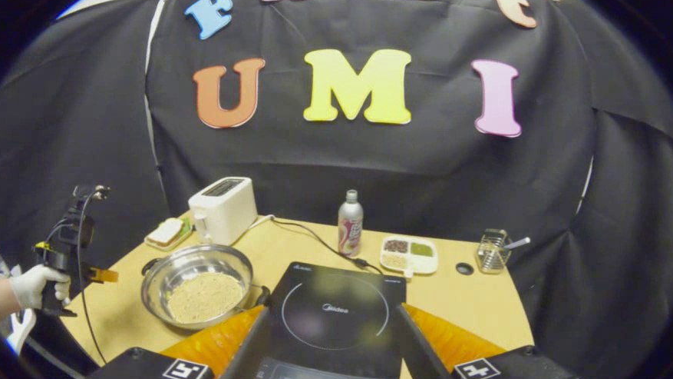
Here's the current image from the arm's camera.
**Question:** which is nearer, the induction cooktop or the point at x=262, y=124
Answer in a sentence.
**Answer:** Measured from the camera, the closer of the induction cooktop and the point at x=262, y=124 is the induction cooktop.

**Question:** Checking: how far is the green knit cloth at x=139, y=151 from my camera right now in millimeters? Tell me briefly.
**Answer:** I can't spot any green knit cloth.

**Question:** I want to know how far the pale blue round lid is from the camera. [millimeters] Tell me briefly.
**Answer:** This photo doesn't show any pale blue round lid.

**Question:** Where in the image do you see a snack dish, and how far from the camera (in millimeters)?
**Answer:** x=409, y=254, 639 mm

